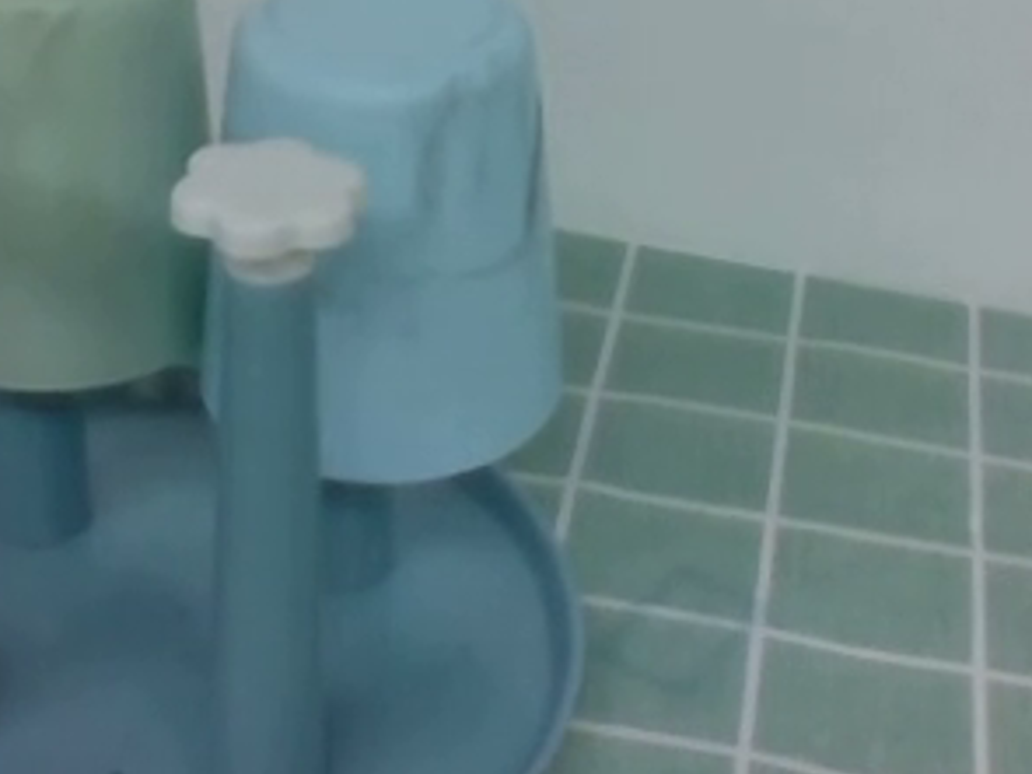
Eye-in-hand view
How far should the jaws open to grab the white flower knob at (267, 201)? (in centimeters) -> ~2.6 cm.
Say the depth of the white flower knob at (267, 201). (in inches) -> ~11.8 in.
